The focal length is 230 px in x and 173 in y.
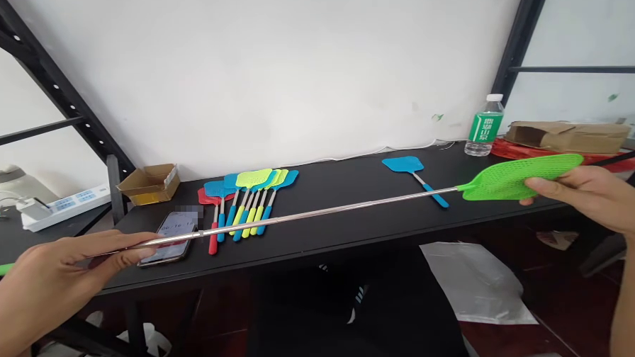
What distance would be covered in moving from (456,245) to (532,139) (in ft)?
2.587

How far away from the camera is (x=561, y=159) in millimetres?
236

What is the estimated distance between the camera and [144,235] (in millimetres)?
250

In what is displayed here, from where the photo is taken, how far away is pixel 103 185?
0.691 meters

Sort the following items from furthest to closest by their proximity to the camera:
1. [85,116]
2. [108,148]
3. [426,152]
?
[426,152], [108,148], [85,116]

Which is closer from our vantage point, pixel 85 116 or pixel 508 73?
pixel 85 116

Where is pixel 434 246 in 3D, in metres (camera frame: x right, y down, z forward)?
(0.595, 0.449, 1.239)

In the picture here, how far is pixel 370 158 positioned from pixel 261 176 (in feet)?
1.214

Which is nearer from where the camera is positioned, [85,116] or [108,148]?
[85,116]

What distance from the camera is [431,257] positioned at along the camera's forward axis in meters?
1.201

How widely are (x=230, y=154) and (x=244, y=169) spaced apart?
8.6 centimetres

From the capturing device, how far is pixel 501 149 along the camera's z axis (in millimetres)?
652

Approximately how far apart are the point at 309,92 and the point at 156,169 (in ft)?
1.822

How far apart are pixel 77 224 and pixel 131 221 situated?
0.534 ft

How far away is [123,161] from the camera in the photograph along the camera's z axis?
2.064 ft

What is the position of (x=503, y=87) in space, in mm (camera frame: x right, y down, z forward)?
(562, -364, 646)

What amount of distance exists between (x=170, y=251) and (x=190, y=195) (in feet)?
0.737

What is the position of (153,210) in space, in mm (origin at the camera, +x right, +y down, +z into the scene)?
(-411, 103, 578)

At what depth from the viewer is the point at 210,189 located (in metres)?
0.628

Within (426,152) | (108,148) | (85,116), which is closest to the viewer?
(85,116)

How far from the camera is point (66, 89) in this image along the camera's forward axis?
18.91 inches

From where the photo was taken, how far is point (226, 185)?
0.643 m
